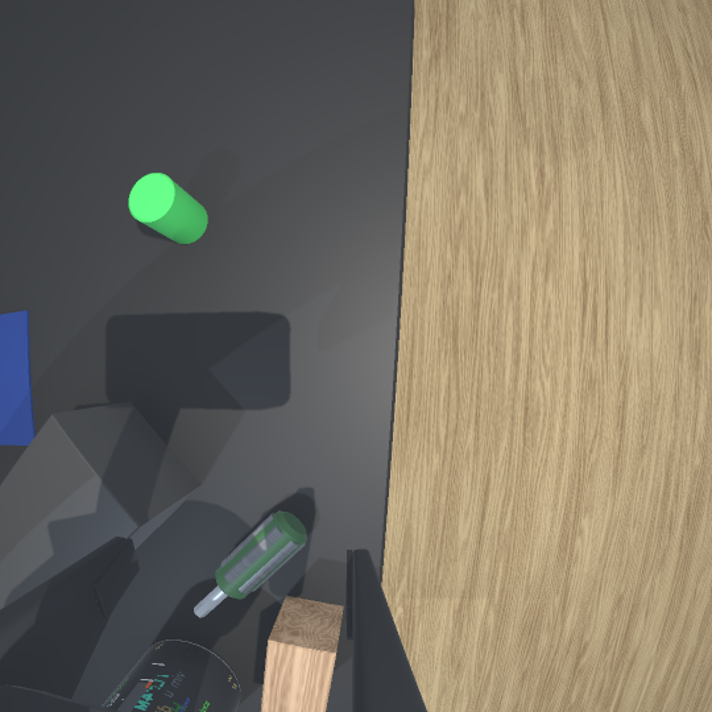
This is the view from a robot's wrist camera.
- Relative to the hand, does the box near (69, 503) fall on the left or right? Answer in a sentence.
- Pretty sure it's left.
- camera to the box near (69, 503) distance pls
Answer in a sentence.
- I'd say 19.3 centimetres.
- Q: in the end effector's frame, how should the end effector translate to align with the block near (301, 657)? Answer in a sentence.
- Go 0.9 centimetres to the right and 10.1 centimetres down.
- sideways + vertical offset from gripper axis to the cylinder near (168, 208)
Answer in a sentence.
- I'd say 5.6 centimetres to the left and 12.3 centimetres up.
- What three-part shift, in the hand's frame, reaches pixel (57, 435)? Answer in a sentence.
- It's 10.2 centimetres to the left, 1.9 centimetres up and 5.9 centimetres forward.
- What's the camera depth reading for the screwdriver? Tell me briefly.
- 24.8 centimetres from the camera.
